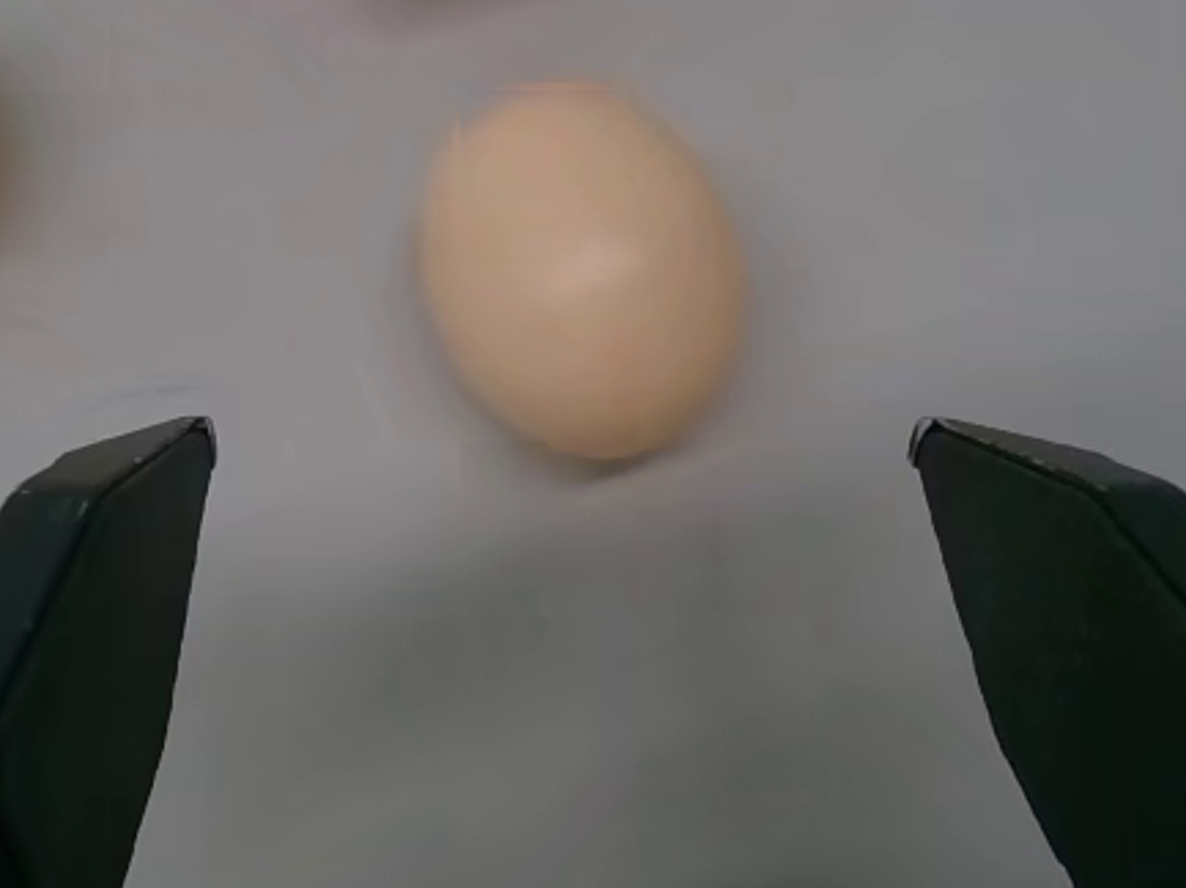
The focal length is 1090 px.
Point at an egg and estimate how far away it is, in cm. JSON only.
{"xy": [579, 245], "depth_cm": 12.2}
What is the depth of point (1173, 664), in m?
0.068
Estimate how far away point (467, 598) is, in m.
0.136
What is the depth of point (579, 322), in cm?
12.2
